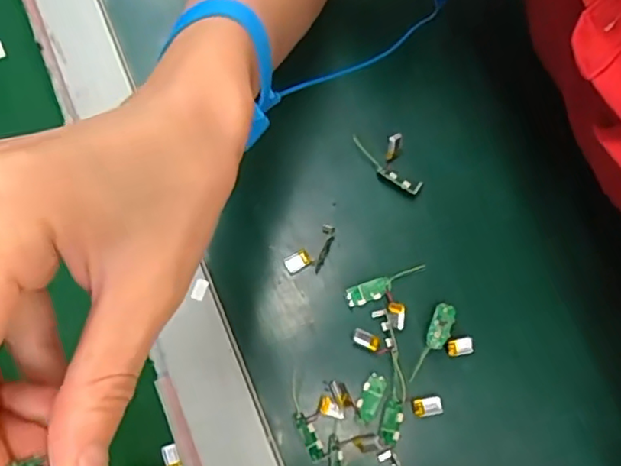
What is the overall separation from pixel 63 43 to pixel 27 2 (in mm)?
47

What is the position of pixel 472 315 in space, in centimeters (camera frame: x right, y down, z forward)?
(9.8, 5.0, 35.3)

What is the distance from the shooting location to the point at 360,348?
345 millimetres

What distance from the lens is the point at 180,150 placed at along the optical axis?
0.175m

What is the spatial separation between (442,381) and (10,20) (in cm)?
37.3

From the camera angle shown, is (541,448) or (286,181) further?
(286,181)

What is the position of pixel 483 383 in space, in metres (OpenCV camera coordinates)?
(0.100, 0.087, 0.341)

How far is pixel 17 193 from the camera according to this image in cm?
13.9

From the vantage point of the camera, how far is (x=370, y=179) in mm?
375

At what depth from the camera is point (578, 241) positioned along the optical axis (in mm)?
355

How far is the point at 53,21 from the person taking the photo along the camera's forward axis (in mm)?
396

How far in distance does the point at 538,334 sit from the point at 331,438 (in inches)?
5.39

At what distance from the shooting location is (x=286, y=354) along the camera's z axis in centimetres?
34.7

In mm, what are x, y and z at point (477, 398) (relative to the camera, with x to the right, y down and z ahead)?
(97, 95, 339)

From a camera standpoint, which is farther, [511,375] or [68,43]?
[68,43]

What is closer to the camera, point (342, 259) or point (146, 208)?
point (146, 208)

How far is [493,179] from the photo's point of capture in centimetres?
36.4

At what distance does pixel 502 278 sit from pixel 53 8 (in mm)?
340

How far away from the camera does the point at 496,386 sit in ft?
1.115

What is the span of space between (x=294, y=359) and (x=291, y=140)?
14.2cm

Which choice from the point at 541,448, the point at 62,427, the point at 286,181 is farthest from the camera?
the point at 286,181

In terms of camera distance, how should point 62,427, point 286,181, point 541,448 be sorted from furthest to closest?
1. point 286,181
2. point 541,448
3. point 62,427

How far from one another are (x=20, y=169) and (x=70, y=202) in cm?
1.3
